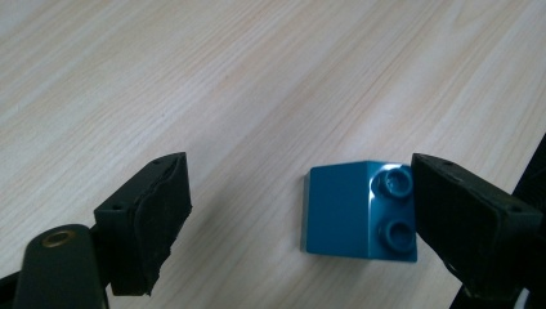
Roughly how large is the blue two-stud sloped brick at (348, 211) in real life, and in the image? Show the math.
Actual size ≈ 3.7 cm
Edge pixels: (304, 211), (414, 211)
Apparent size = 414 - 304 = 110 px
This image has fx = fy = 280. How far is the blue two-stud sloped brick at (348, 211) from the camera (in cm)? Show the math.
Distance = focal length × actual size / apparent size = 280 × 3.7 / 110 = 9.4 cm
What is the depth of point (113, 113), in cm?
12.4
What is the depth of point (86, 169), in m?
0.12
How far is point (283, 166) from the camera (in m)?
0.12
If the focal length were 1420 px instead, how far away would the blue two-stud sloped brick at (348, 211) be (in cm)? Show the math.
Distance = focal length × actual size / apparent size = 1420 × 3.7 / 110 = 47.8 cm
